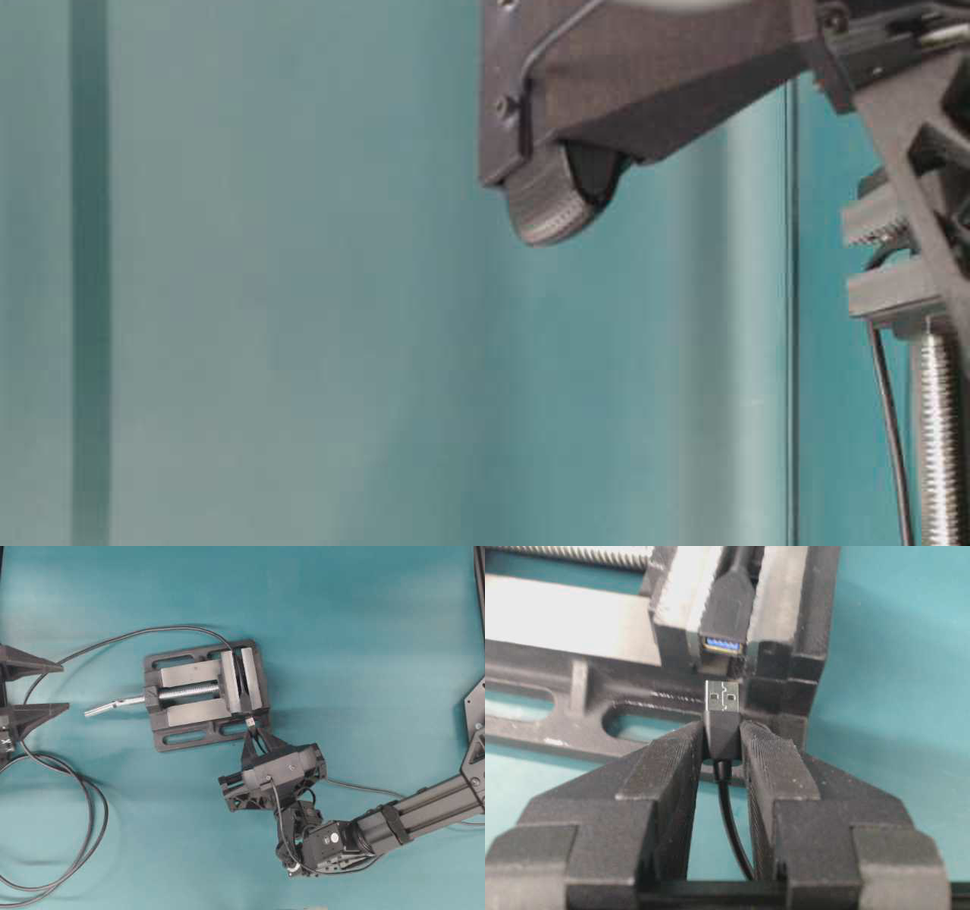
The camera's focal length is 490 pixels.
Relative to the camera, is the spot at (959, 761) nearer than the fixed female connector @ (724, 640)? No.
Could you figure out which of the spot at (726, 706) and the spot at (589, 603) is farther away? The spot at (589, 603).
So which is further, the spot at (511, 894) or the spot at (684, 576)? The spot at (684, 576).
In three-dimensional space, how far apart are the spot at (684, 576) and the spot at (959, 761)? About 15.4 cm.
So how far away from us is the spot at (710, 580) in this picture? About 18.9 cm.
